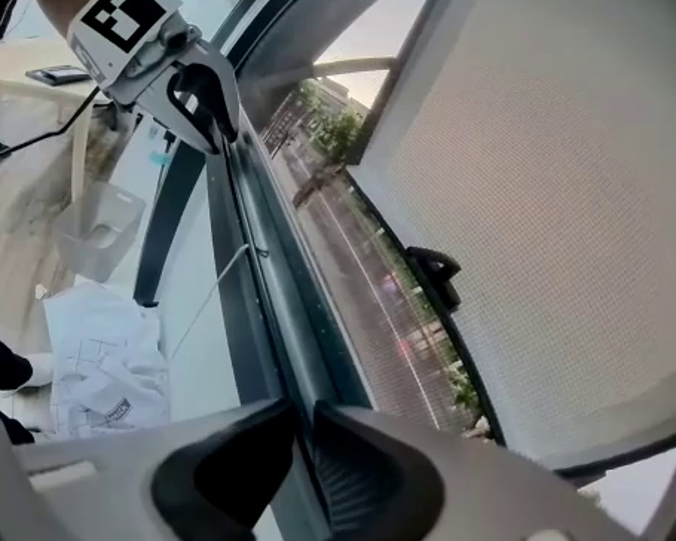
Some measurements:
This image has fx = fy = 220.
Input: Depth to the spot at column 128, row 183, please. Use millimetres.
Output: 1071mm or so.
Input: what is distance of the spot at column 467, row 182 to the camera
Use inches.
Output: Its depth is about 14.8in.
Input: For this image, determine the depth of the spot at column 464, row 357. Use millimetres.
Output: Maybe 364mm.
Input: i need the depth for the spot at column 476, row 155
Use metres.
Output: Its depth is about 0.356m.
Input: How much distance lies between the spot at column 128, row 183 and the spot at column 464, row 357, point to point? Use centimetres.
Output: The distance is about 190.0cm.
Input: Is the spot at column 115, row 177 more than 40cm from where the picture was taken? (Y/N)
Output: Y.
